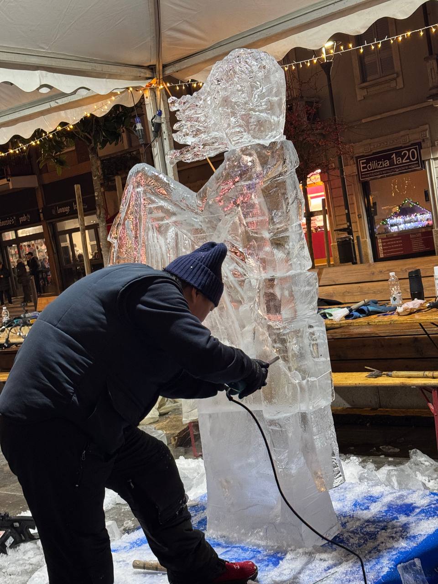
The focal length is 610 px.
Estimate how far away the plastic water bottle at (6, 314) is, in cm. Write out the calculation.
Endpoints: (4, 305), (5, 323)
True span ≈ 23.8 cm
Span in the image = √((5 - 4)² + (323 - 305)²) = 18 px
Depth = focal length · true span / span in the image = 610 · 23.8 / 18 = 806.6 cm
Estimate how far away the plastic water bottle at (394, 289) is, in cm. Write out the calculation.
Endpoints: (394, 272), (396, 306)
True span ≈ 27.6 cm
Span in the image = √((396 - 394)² + (306 - 272)²) = 34 px
Depth = focal length · true span / span in the image = 610 · 27.6 / 34 = 495.2 cm
